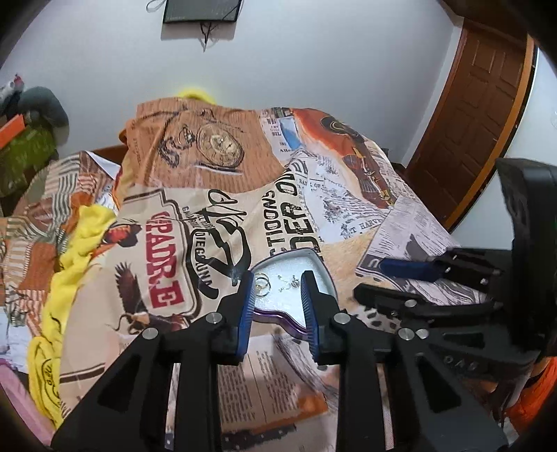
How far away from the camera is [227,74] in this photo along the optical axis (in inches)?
39.41

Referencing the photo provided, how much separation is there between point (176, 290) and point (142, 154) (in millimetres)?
327

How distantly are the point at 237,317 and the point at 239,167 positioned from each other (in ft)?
1.46

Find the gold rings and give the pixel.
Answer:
(261, 285)

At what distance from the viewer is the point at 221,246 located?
9.80 inches

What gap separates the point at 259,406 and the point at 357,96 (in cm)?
174.7

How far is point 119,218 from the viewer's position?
31.9cm

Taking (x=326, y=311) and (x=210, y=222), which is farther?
(x=210, y=222)

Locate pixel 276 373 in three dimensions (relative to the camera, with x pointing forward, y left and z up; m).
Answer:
(0.164, 0.003, -0.140)

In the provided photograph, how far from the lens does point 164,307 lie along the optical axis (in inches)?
7.29

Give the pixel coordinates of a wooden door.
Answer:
[487, 115]

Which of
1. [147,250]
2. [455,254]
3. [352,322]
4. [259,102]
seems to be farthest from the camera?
[259,102]

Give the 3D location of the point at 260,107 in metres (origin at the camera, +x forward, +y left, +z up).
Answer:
(1.230, 0.123, 0.752)

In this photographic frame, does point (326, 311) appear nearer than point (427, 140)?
Yes

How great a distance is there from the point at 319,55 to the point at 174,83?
908 millimetres

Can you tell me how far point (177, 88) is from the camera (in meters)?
0.96

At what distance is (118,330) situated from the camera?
15.9cm

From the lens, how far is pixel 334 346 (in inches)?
2.66

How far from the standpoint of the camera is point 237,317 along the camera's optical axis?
3.23 inches
